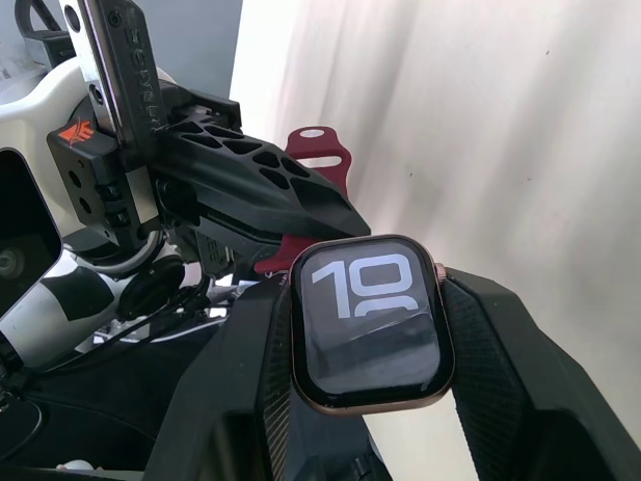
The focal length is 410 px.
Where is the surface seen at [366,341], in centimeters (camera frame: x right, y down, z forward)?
(1.0, 2.1, 8.6)

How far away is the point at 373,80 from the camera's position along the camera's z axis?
0.791 ft

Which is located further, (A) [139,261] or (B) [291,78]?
(B) [291,78]

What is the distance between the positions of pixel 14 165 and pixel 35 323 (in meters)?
0.201

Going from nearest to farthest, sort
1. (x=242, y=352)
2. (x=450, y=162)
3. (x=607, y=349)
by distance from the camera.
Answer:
(x=242, y=352)
(x=607, y=349)
(x=450, y=162)

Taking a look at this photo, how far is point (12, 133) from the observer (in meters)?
0.117

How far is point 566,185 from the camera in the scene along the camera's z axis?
0.123 m

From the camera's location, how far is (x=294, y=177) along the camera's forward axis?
10.8 centimetres

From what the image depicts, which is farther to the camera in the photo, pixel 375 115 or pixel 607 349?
pixel 375 115

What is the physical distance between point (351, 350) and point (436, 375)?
0.018 metres

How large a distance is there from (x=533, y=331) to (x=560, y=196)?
2.95 inches

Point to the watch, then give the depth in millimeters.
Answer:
[370, 323], 88 millimeters

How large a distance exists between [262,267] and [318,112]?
0.767 ft

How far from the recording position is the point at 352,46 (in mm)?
272

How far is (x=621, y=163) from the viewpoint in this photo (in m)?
0.109

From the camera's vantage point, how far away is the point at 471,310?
0.078 metres

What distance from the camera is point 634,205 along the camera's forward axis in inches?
4.16

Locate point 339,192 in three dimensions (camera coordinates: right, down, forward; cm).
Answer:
(0.5, -1.3, 11.2)
